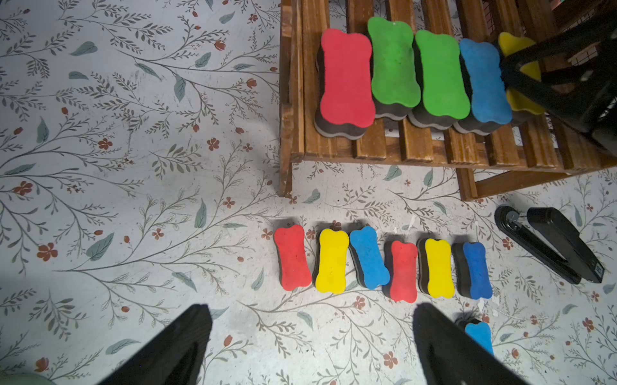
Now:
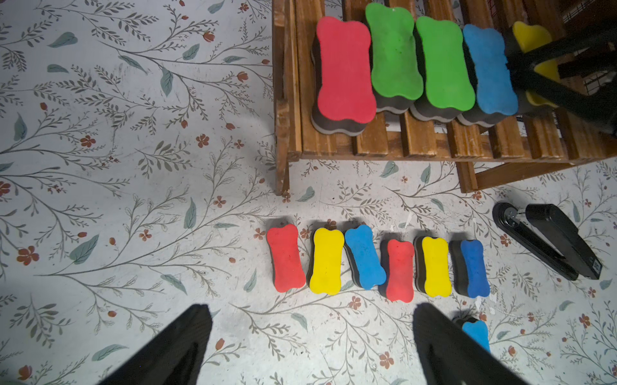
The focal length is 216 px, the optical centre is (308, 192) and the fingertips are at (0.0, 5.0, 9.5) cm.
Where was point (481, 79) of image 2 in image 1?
[476, 90]
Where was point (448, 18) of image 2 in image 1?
[446, 32]
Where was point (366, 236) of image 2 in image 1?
[370, 238]
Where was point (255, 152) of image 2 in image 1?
[263, 155]
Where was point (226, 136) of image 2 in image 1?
[236, 140]
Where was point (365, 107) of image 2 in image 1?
[365, 112]
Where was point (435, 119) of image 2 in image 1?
[432, 126]
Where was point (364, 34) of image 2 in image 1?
[366, 45]
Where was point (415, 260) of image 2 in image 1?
[419, 262]
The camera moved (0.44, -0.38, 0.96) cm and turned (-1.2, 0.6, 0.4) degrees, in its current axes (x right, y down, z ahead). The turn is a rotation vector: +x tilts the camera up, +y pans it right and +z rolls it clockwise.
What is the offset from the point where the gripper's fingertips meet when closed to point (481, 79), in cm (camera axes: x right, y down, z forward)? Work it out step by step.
Same point in image 1: (476, 90)
Lens distortion: small
Corrected for the turn = (476, 90) rotated by (1.2, -0.6, -0.4) degrees = (473, 84)
Shift in x = 473 - 481 = -8 px, too small to triangulate
Depth ≈ 15.7 cm
Right of the camera ≈ 12.6 cm
Down from the camera ≈ -7.7 cm
From the fingertips = (right, down, depth) - fingertips = (12.6, -7.7, 15.7) - (0.0, 5.0, 9.5) = (12.6, -12.7, 6.2) cm
Between the fingers? no
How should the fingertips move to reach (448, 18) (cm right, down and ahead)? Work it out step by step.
Same point in image 1: (446, 32)
Lens distortion: small
Corrected for the turn = (446, 32) rotated by (1.2, -0.6, -0.4) degrees = (444, 25)
Shift in y = 25 - 18 = 7 px, too small to triangulate
Depth ≈ 19.2 cm
Right of the camera ≈ 12.5 cm
Down from the camera ≈ -14.5 cm
From the fingertips = (right, down, depth) - fingertips = (12.5, -14.5, 19.2) - (0.0, 5.0, 9.5) = (12.5, -19.5, 9.7) cm
Between the fingers? no
